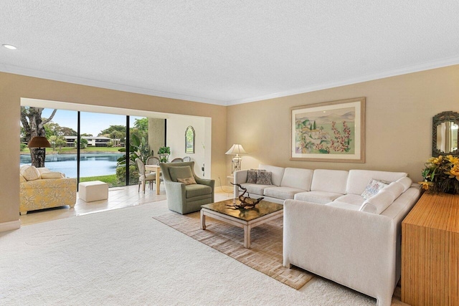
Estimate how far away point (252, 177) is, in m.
5.555
